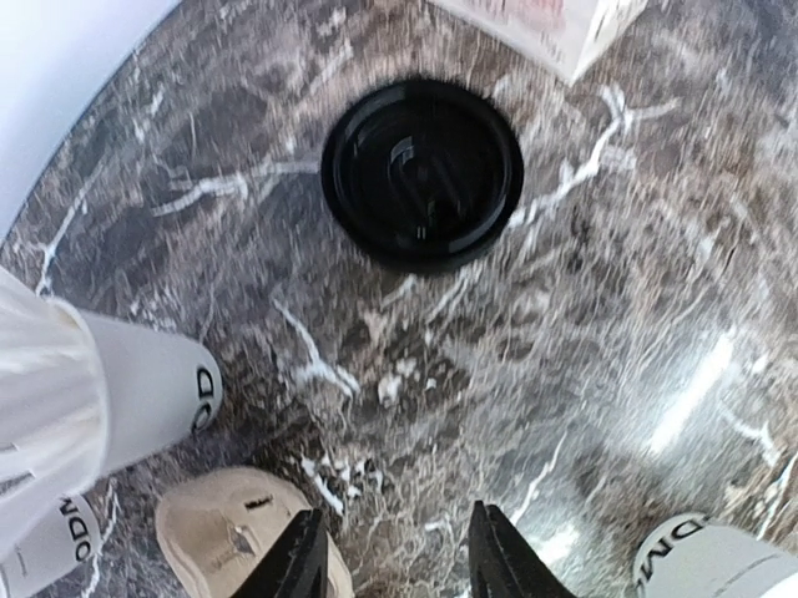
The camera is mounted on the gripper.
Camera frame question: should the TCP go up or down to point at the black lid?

Up.

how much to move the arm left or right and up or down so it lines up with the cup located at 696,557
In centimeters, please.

14.0 centimetres right and 7.8 centimetres down.

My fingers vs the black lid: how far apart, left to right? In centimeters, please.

1.2 centimetres right.

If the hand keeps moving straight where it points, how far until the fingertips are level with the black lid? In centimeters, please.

About 14.0 centimetres.

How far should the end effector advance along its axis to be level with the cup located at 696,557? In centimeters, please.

About 1.5 centimetres.

